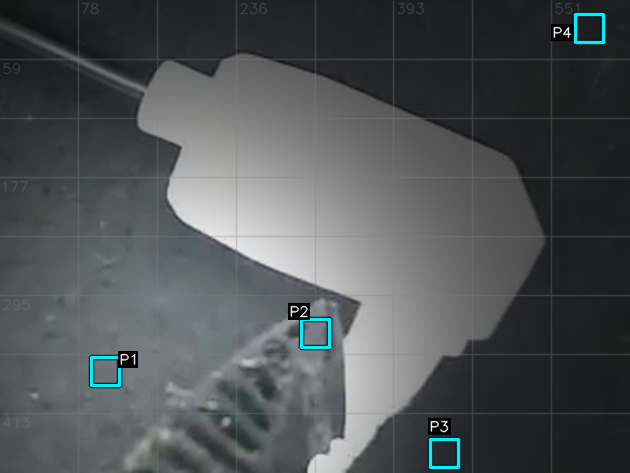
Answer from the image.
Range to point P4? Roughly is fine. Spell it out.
six inches
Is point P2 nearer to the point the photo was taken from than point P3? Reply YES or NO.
YES
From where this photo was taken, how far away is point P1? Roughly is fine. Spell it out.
six inches
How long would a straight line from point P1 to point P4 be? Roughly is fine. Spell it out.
four inches
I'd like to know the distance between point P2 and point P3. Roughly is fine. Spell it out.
three inches
